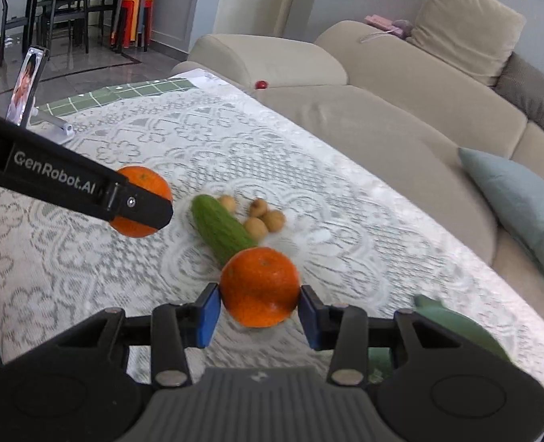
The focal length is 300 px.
Give an estimate of the distance between the cucumber at [221, 231] and the spot at pixel [275, 142]. Answer in inches. A rough figure will do.
About 11 inches.
Give an estimate of the distance between the stand at [57, 126] and the spot at pixel [196, 350]. Answer in inches. A rough figure will do.
About 17 inches.
Give an estimate of the distance between the spot at pixel [223, 27] and the spot at pixel [104, 29]. Answer in inches. A rough figure will do.
About 68 inches.
Give an estimate of the distance between the spot at pixel [395, 228] and the spot at pixel [177, 167]. Answer in inches. A rough figure will do.
About 13 inches.
distance from camera to the cucumber at [221, 231] (inches)? A rough figure will do.
I'd say 11 inches.
